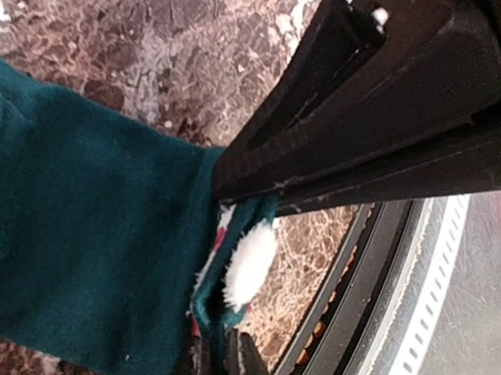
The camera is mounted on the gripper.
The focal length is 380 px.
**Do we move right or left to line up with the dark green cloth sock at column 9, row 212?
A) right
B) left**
B

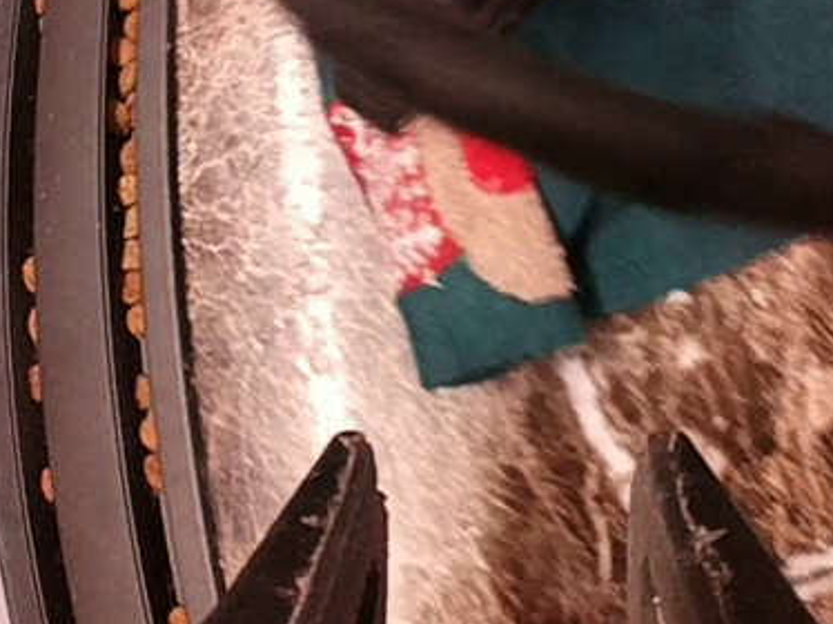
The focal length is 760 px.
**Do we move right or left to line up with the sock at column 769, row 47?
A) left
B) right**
B

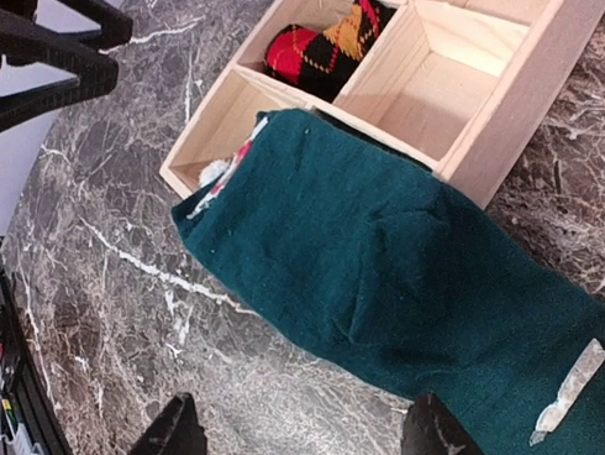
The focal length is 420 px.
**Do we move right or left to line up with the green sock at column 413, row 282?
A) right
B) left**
A

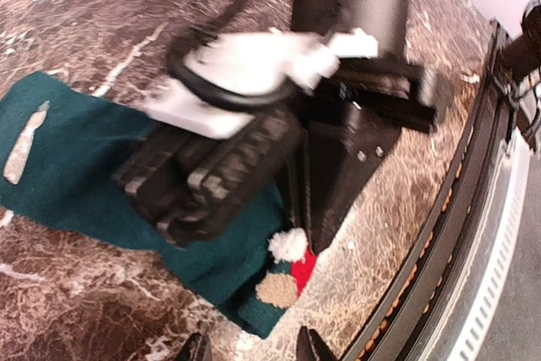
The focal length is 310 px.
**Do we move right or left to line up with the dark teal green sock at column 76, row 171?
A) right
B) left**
B

